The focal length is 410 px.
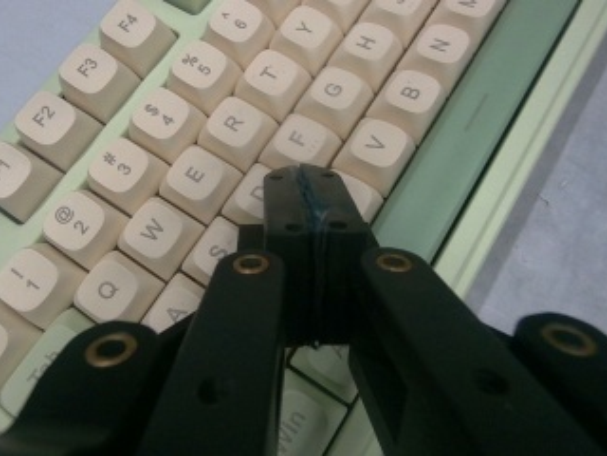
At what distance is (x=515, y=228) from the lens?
0.436ft

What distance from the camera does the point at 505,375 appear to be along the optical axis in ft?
0.179

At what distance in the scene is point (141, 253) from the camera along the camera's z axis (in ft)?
0.343

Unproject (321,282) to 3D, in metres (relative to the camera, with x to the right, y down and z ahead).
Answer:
(0.003, 0.011, 0.084)

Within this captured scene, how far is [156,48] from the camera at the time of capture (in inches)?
4.91

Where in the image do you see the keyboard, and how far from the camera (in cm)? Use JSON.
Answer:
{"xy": [160, 122], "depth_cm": 11.4}

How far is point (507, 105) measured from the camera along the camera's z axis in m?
0.116

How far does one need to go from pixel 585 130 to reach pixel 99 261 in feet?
0.519

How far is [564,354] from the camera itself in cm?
6.1

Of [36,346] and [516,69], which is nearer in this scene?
[36,346]

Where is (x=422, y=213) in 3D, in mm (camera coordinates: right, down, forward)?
(30, -4, 108)

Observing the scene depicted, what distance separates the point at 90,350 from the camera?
59mm

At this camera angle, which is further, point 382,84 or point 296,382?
point 382,84

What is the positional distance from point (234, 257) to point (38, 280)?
0.195 ft

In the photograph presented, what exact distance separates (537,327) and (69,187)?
117 mm

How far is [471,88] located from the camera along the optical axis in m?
0.118

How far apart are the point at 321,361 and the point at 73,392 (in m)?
0.053
